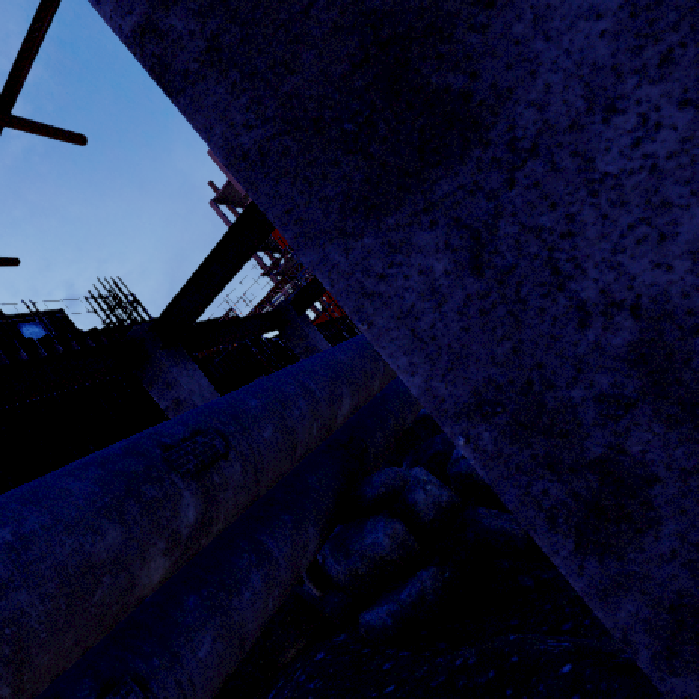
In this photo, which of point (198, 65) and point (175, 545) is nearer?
point (198, 65)

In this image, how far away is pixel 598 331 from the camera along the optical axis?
0.70 m

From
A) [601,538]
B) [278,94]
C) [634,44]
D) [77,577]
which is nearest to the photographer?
[634,44]

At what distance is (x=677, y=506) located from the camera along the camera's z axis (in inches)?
27.7

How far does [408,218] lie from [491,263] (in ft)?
0.46

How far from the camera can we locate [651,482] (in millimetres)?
708

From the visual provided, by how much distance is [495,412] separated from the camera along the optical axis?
2.50ft

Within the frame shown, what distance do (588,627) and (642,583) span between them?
2.33 meters

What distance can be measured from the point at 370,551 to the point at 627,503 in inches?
129

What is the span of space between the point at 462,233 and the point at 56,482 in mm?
1780

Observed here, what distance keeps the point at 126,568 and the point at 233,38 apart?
67.6 inches

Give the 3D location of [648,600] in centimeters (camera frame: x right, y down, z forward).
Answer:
(44, 38, 73)

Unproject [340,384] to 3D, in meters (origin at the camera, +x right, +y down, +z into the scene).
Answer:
(-0.09, 0.30, 3.99)

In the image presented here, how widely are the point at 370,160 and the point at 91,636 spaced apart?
1797mm

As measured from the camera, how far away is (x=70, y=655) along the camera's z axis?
58.4 inches

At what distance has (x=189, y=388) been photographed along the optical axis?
7.23m

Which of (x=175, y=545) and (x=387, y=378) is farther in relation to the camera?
(x=387, y=378)

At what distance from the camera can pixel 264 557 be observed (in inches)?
115

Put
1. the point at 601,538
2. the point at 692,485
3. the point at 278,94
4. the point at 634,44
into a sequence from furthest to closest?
1. the point at 278,94
2. the point at 601,538
3. the point at 692,485
4. the point at 634,44

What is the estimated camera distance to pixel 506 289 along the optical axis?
731 millimetres

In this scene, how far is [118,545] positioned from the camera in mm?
1685

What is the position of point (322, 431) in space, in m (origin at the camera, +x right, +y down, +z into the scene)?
(-0.21, 0.62, 3.54)

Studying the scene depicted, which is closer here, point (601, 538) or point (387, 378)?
point (601, 538)
